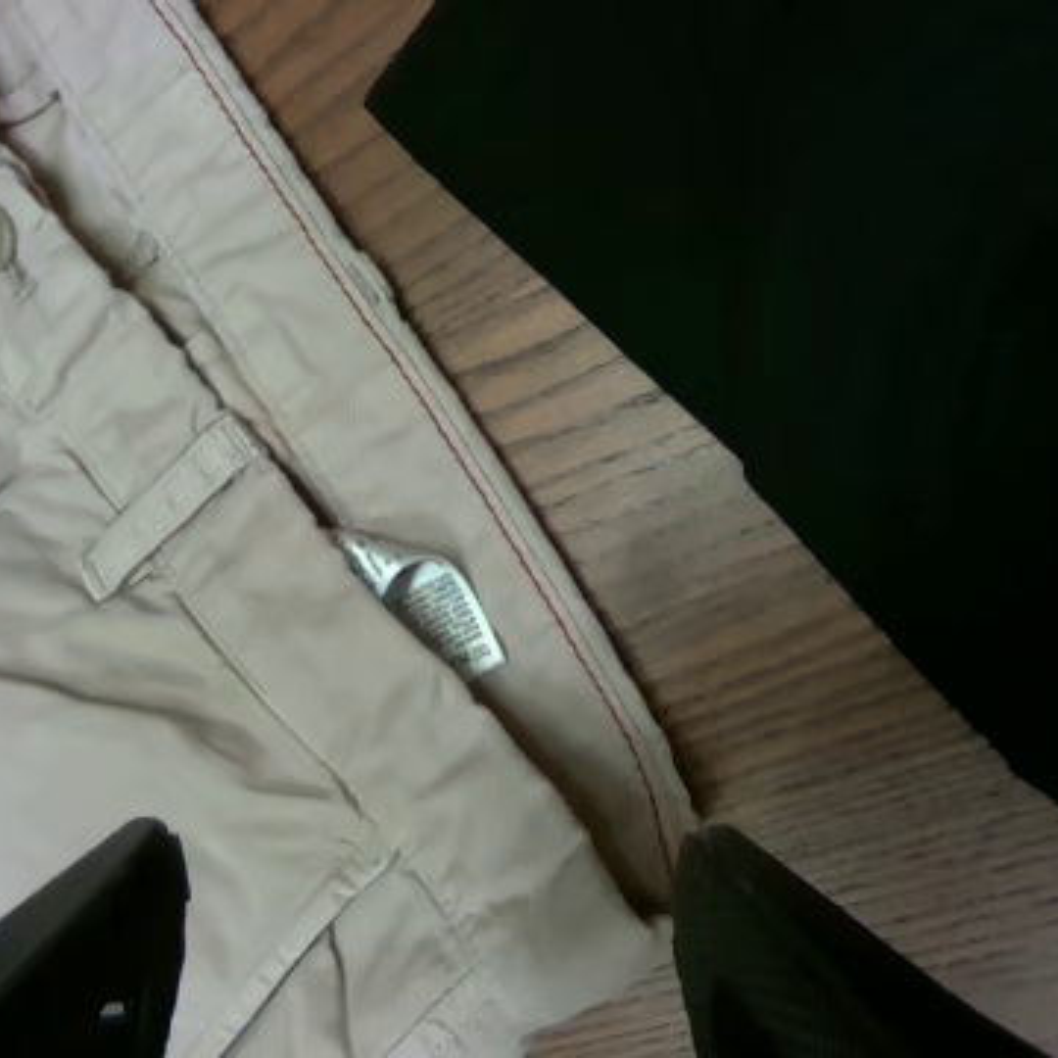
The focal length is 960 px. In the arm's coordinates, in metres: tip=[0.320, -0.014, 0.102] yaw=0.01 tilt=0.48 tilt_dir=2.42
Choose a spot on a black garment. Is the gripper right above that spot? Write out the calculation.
Black garment: pixel (959, 233)
Spot straight below the gripper: (621, 635)
Gap right in the picture ≈ 0.056 m
Gap up in the picture ≈ 0.075 m
Picture right, in the arm's axes = (cos(yaw), sin(yaw)) = (cos(0.01), sin(0.01)) = (1.000, 0.010)
Picture up, in the arm's axes = (-sin(yaw), cos(yaw)) = (-0.010, 1.000)
Move = gap right × picture right + gap up × picture up = 0.056 × (1.000, 0.010) + 0.075 × (-0.010, 1.000) = (0.055, 0.076) m
New position = tip + move = (0.320, -0.014) + (0.055, 0.076) = (0.375, 0.062) m
Length of the move = √(0.055² + 0.076²) = 0.094 m
Lined up (within 0.02 m)? 0.094 ≥ 0.02, so no
